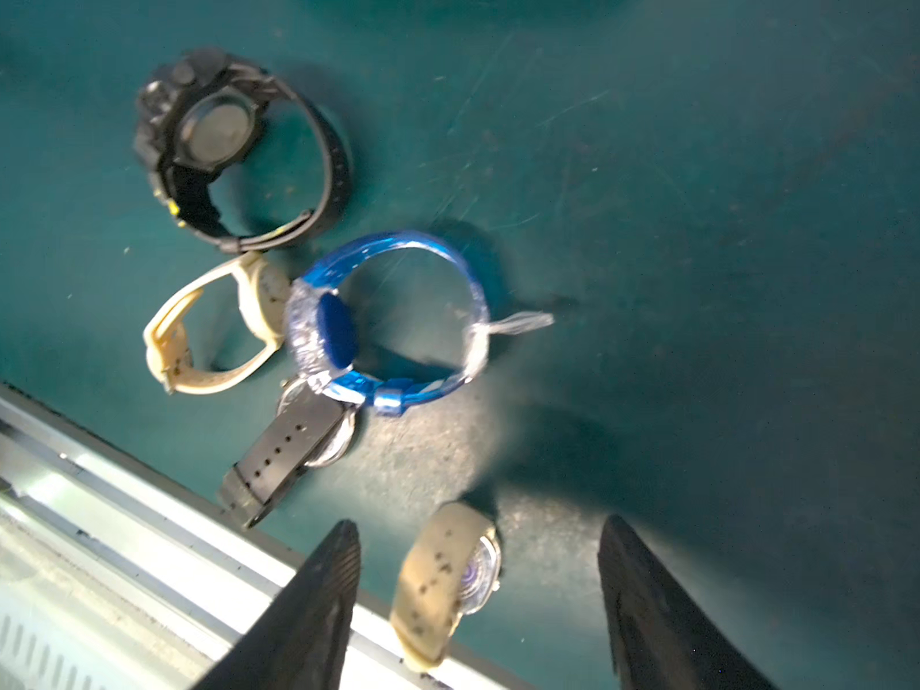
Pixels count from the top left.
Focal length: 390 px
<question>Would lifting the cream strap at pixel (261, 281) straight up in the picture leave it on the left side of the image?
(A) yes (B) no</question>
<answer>A</answer>
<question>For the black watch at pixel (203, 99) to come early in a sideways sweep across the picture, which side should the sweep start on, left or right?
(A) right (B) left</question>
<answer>B</answer>
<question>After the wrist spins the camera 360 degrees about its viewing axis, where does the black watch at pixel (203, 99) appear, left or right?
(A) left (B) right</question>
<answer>A</answer>
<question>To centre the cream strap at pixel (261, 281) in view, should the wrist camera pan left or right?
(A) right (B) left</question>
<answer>B</answer>
